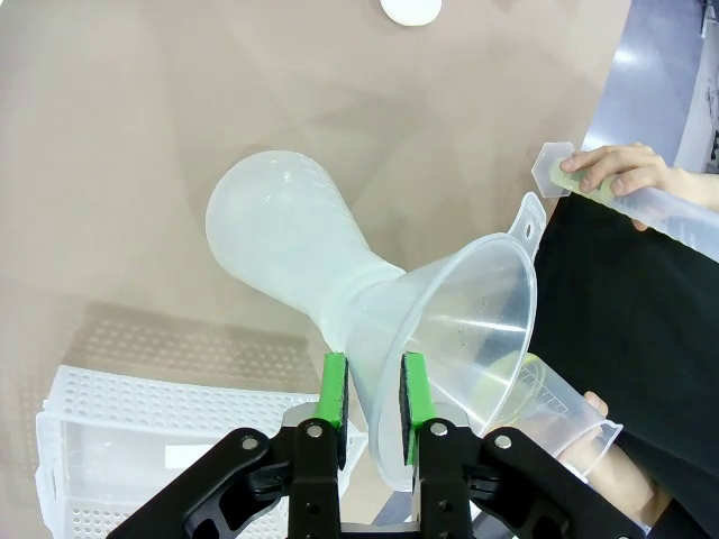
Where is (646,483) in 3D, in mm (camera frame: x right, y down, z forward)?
(362, 266, 383)

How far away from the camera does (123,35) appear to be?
202mm

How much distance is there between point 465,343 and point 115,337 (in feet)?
0.873

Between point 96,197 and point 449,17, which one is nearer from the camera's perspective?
point 96,197

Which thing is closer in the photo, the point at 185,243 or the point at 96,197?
the point at 96,197

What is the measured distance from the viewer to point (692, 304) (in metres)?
0.342

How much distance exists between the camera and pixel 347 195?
0.335 m

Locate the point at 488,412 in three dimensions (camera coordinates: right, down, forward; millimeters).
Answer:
(58, 64, 177)

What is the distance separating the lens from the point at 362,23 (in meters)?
0.276

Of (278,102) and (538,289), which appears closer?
(278,102)

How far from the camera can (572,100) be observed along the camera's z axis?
1.369ft

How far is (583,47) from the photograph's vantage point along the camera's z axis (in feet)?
1.283

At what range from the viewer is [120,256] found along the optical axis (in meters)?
0.263

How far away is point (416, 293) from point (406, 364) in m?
0.024

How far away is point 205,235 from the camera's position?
29.0 centimetres

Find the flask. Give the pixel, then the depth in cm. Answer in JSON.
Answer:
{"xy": [280, 241], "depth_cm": 22.4}

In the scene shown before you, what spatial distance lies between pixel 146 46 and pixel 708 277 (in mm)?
558

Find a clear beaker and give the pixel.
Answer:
[551, 416]

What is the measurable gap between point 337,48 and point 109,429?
38.2 cm
